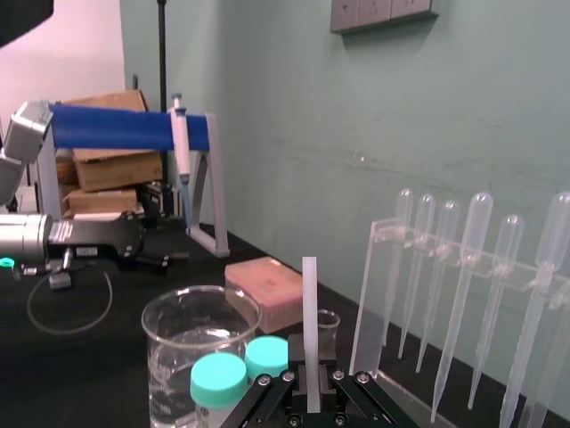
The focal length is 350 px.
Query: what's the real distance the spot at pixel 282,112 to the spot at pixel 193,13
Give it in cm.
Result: Looks like 81.4 cm.
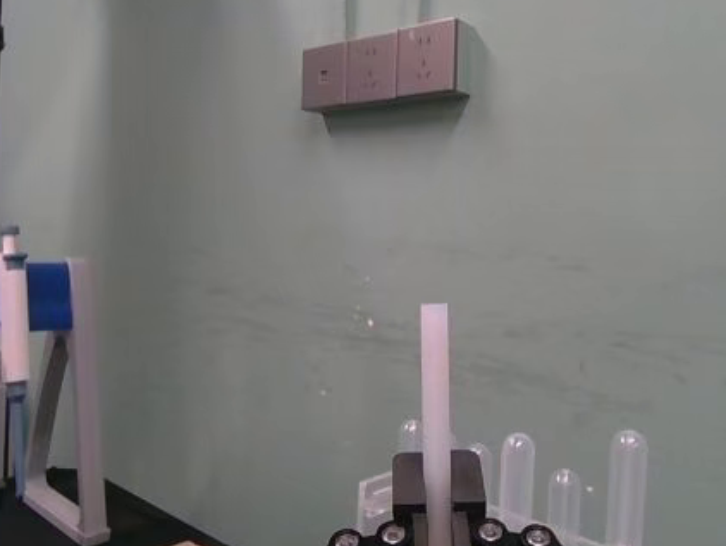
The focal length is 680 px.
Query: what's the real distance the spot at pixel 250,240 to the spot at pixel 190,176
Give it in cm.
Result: Looks like 21.4 cm.
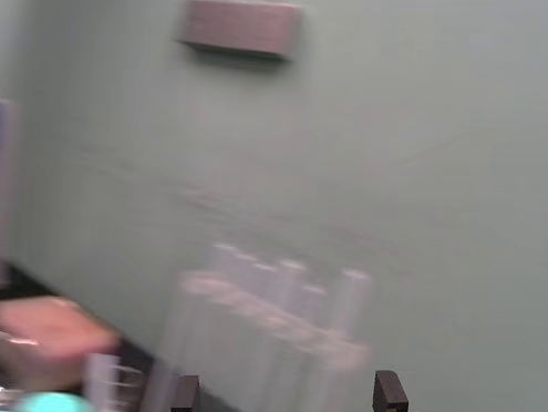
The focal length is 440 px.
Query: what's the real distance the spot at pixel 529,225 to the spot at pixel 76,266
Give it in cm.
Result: Looks like 100.6 cm.
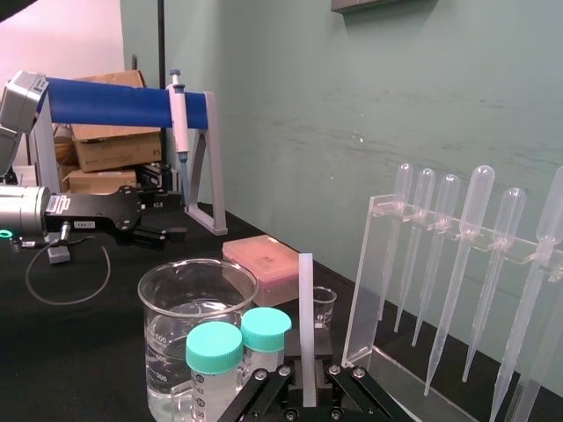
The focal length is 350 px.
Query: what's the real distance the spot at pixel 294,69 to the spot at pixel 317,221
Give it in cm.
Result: Looks like 45.5 cm.
